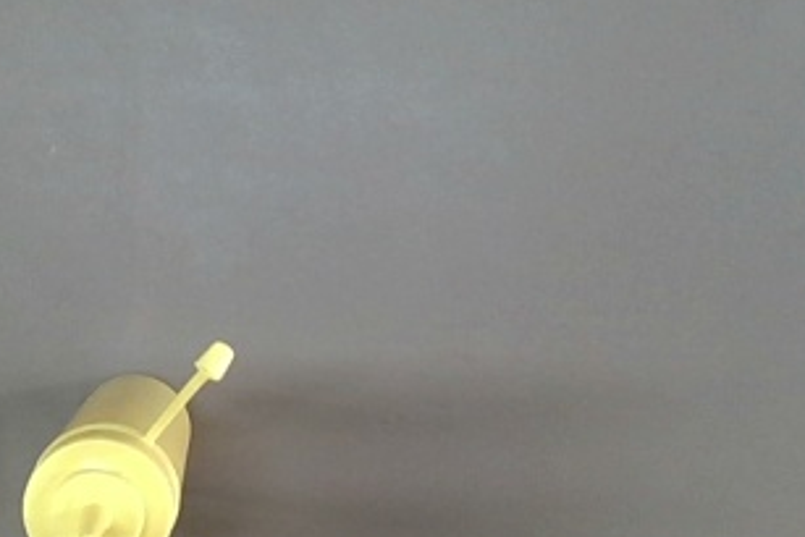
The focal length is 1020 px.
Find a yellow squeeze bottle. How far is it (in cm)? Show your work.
Pixel: (103, 496)
Edges: (63, 431), (182, 472)
Apparent size = sqrt((182 - 63)^2 + (472 - 431)^2) = 126 px
True size ≈ 5.3 cm
Distance = focal length * true size / apparent size = 1020 * 5.3 / 126 = 42.9 cm
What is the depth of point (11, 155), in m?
0.561
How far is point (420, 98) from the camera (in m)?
0.556
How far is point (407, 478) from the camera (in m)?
0.576
